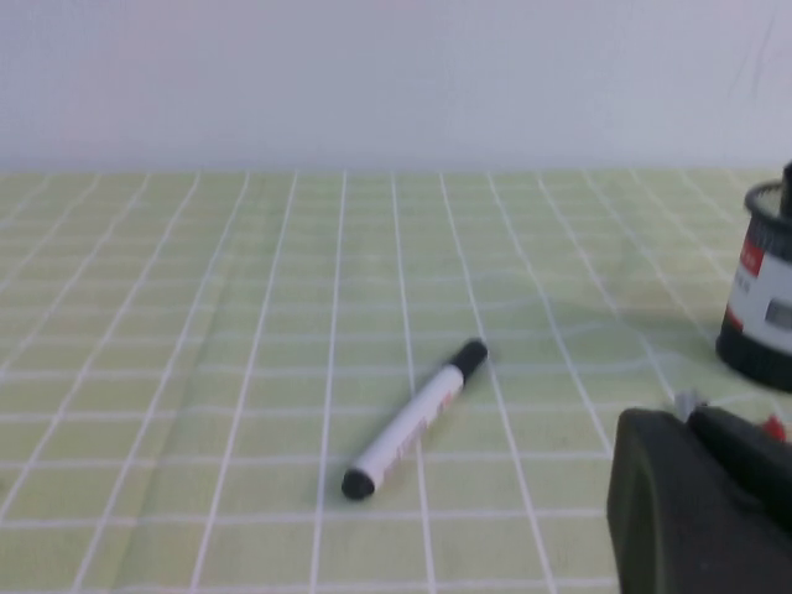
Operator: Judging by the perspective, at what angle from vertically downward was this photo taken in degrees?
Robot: 62
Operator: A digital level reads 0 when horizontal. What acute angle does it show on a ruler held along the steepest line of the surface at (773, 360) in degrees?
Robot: 87
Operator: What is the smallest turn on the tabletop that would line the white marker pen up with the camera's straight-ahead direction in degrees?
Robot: 29
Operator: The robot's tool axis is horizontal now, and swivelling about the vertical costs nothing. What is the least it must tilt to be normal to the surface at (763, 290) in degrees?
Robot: 0
